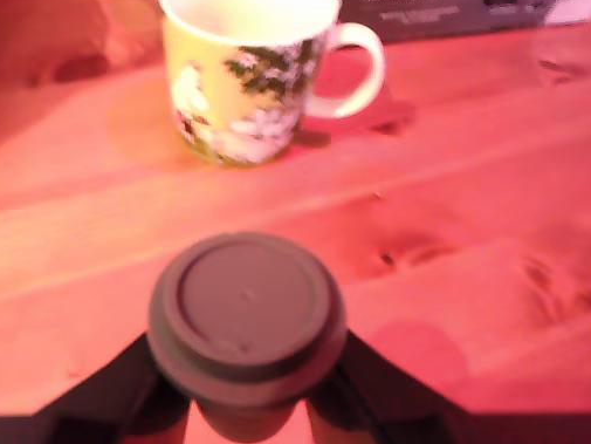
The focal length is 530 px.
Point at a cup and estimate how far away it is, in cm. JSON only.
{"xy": [251, 27], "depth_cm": 29.1}
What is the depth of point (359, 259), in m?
0.245
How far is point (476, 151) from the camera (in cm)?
29.9
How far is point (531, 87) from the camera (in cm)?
34.4
